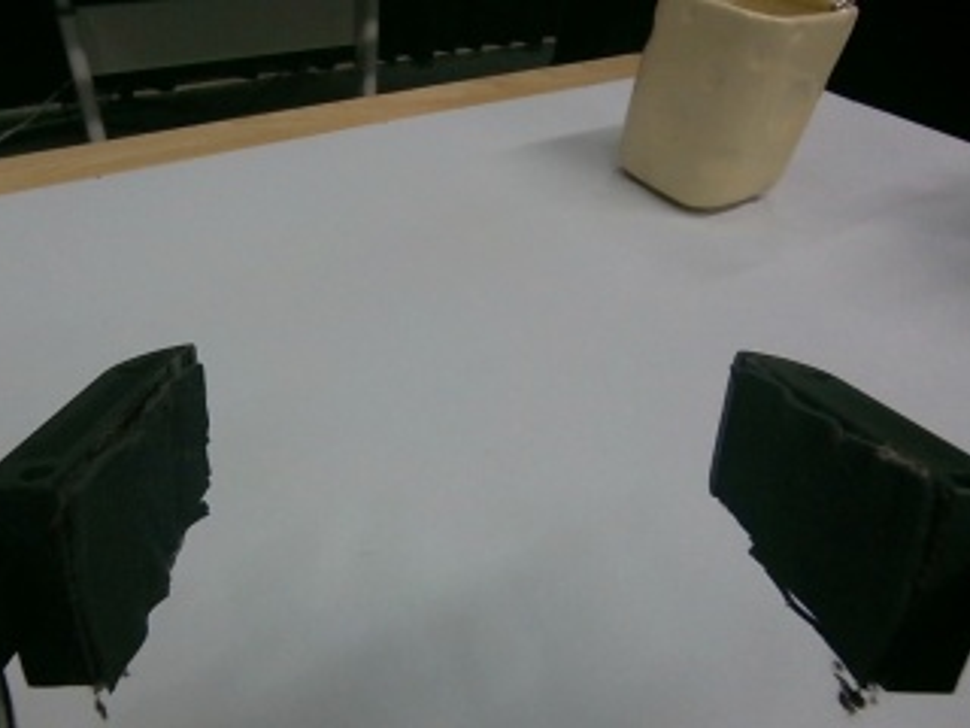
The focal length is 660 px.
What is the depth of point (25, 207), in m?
0.361
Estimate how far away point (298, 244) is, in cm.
34.8
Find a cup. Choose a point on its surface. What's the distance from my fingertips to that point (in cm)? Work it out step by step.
Where the fingertips would meet: at (456, 408), depth: about 11.4 cm
Cup: at (738, 95), depth: about 34.7 cm
Forward = object depth - fingertip depth = 34.7 - 11.4 = 23.3 cm
Right of the fingertips: about 17.0 cm
Down from the fingertips: about -15.0 cm
Distance = sqrt(forward^2 + right^2 + down^2) = sqrt(23.3^2 + 17.0^2 + (-15.0)^2) = 32.5 cm
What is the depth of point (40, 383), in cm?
26.1
